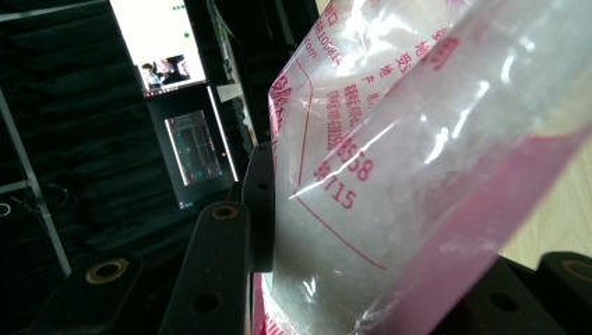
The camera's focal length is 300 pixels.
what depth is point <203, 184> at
Maybe 201 centimeters.

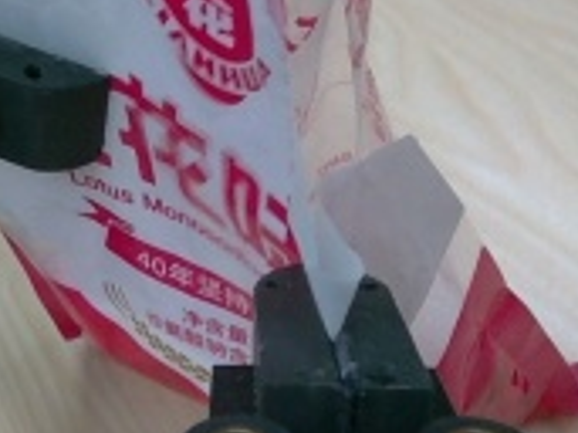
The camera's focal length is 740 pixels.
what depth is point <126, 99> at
Maybe 12 centimeters.

